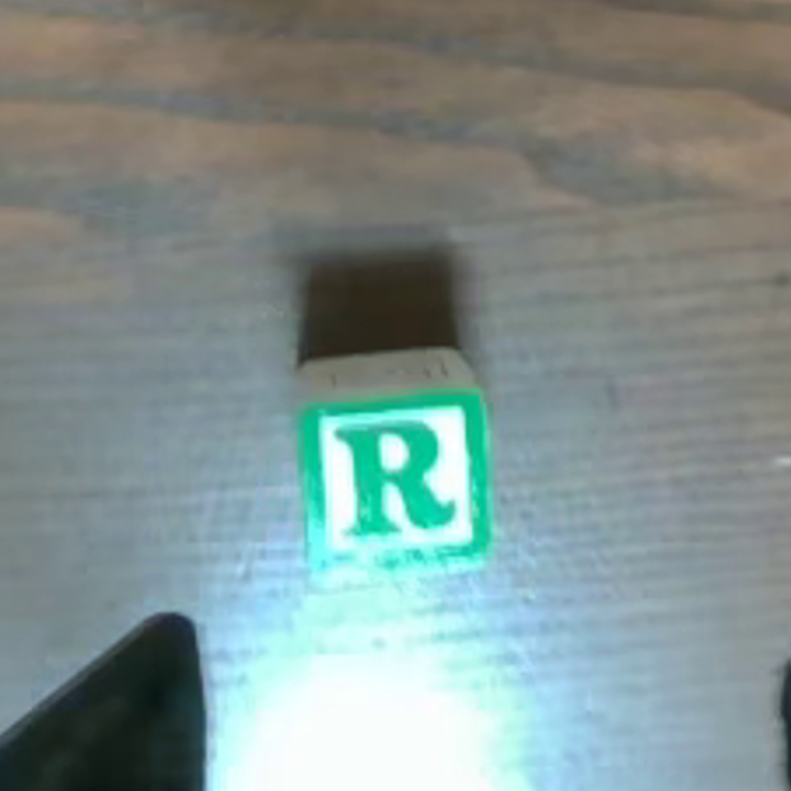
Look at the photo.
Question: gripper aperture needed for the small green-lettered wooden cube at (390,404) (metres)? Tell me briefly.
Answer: I'd put it at 0.029 m.

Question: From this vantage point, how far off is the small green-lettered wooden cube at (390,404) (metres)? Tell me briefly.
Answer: Maybe 0.181 m.

